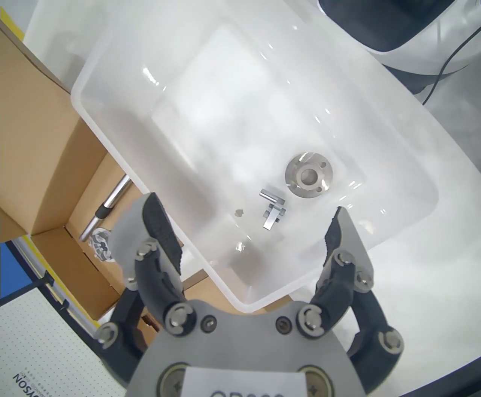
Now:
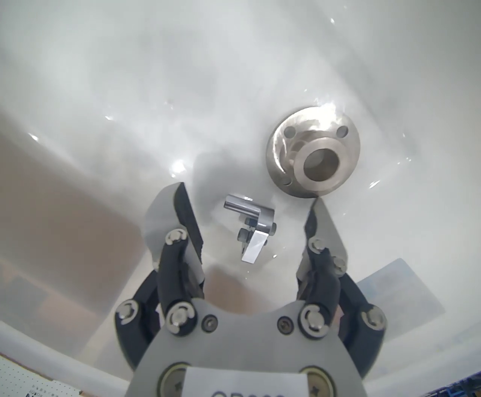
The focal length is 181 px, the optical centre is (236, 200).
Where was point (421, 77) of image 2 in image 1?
[365, 145]
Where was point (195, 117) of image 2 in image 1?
[252, 153]
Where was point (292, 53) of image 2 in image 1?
[300, 132]
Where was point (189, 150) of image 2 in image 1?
[246, 167]
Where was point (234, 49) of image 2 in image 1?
[275, 128]
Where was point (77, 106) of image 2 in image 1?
[201, 140]
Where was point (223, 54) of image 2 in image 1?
[270, 129]
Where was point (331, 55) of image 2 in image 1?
[317, 134]
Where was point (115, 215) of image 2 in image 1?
[198, 194]
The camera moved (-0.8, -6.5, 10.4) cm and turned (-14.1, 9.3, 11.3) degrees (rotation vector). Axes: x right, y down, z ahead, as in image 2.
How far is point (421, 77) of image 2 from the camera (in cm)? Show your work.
Match in image 1: (365, 145)
Lens distortion: too large to triangulate
Depth: about 8.8 cm
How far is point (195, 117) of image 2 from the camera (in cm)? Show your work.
Match in image 1: (252, 153)
Lens distortion: small
Without the rotation = (252, 153) rotated by (14.1, -9.3, -11.3) degrees = (207, 102)
Disparity in y = 102 - 117 = -15 px
Pixels from centre = 102 - 200 = -98 px
Depth = (focal length * move down - pixels from centre * move ahead) / disparity = (181 * (-6.5) - (-98) * 10.4) / (-15) = (-1176.5 - (-1019.2)) / (-15) = -157.3 / (-15) = 10.5 cm
